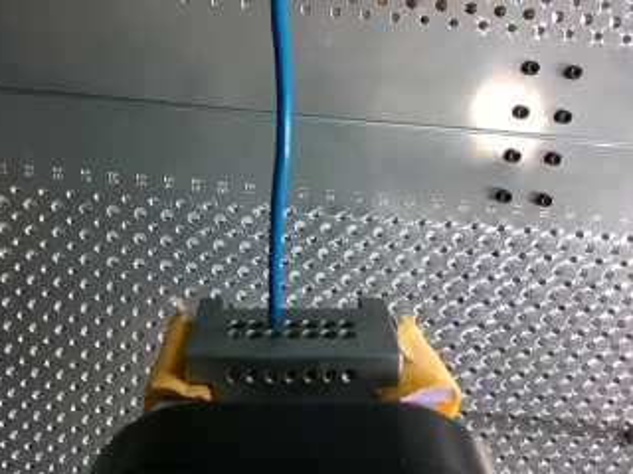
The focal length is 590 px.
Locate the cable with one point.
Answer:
(281, 149)

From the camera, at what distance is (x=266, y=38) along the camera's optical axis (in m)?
0.409

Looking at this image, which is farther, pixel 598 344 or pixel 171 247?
pixel 598 344

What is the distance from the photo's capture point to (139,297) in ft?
1.495

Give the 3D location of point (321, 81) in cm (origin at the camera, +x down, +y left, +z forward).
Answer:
(-10.8, -0.3, 42.0)

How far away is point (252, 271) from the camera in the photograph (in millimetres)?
455

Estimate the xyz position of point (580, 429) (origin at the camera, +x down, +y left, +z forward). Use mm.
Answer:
(162, -221, 513)

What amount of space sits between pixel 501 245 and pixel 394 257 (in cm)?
8.1

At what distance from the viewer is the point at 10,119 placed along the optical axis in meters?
0.413

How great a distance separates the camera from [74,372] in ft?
1.542

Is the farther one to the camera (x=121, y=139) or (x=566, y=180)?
(x=566, y=180)

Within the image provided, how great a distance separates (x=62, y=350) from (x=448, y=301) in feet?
1.018

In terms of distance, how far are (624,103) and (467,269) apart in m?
0.158

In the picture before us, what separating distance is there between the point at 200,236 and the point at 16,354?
180 mm

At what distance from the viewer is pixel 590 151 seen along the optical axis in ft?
1.462

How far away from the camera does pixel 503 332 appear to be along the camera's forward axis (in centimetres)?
48.3

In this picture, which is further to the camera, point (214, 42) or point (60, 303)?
point (60, 303)

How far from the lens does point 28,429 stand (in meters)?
0.483
